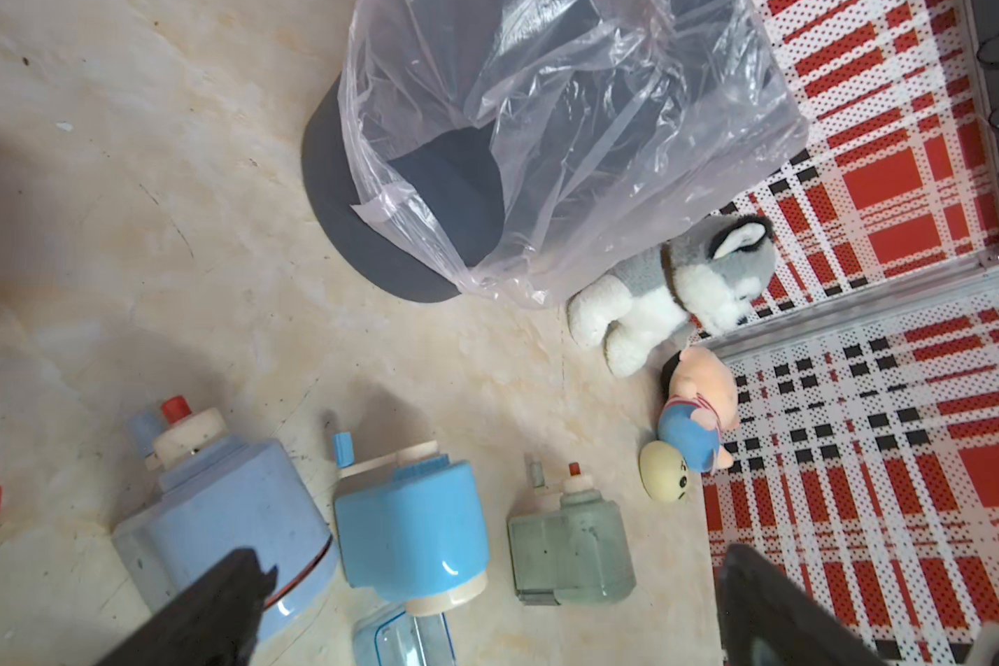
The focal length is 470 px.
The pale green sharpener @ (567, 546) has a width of 92 mm.
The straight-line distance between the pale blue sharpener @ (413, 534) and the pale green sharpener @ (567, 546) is 153 mm.
